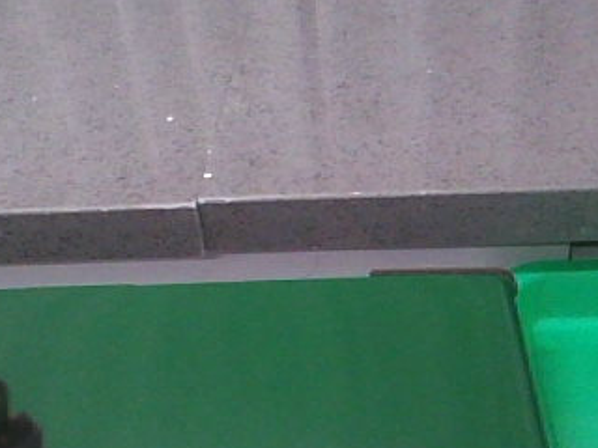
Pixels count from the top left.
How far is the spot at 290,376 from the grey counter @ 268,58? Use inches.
13.0 in
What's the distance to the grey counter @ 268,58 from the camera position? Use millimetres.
720 mm
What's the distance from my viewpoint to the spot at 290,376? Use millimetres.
463 mm
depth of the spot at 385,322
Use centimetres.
48.9 cm
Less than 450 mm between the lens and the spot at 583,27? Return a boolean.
false
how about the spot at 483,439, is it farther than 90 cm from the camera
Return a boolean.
false
